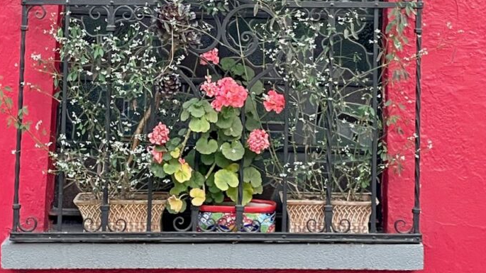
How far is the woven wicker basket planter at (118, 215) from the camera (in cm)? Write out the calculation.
Edges: (74, 204), (166, 205)
Real size ≈ 39.2 cm
Size in the image = √((166 - 74)² + (205 - 204)²) = 92 px
Focal length ≈ 780 px
Depth = focal length × real size / size in the image = 780 × 39.2 / 92 = 332.3 cm
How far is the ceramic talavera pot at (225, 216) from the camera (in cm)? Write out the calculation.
Edges: (198, 214), (275, 216)
Real size ≈ 32.8 cm
Size in the image = √((275 - 198)² + (216 - 214)²) = 77 px
Depth = focal length × real size / size in the image = 780 × 32.8 / 77 = 332.3 cm
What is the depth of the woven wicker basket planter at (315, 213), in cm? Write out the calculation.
Edges: (287, 214), (371, 214)
Real size ≈ 35.8 cm
Size in the image = 371 - 287 = 84 px
Depth = focal length × real size / size in the image = 780 × 35.8 / 84 = 332.4 cm
